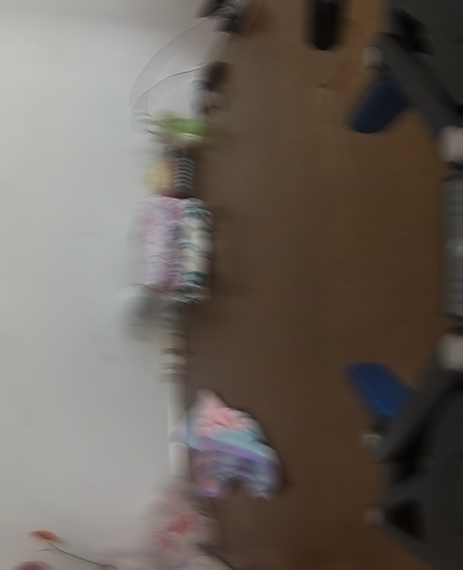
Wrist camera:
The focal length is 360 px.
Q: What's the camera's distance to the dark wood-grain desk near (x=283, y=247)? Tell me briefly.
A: 14.1 inches.
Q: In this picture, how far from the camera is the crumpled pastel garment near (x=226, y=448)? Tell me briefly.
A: Close to 15.2 inches.
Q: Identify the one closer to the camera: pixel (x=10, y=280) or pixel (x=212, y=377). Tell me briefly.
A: Going with pixel (x=212, y=377).
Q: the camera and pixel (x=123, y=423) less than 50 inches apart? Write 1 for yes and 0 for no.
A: 1
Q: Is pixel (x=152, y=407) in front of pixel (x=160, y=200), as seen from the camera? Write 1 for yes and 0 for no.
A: 0
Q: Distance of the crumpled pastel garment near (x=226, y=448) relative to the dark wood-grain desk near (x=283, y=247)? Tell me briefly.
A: They're about 9.5 inches apart.
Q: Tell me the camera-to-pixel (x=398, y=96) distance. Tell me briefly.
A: About 3.6 inches from the camera.
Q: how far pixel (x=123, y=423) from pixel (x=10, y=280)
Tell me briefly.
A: About 15.8 inches, straight-line.
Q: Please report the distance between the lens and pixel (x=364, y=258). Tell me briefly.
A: Maybe 9.7 inches.
